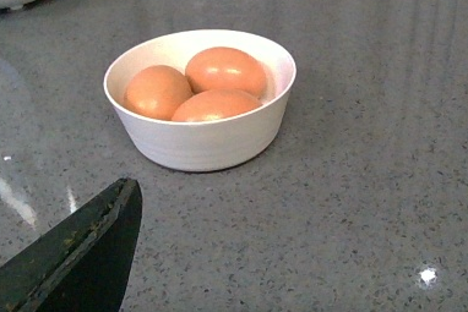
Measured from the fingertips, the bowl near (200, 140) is 18 centimetres away.
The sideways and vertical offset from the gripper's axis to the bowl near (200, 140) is 6 centimetres to the left and 9 centimetres down.
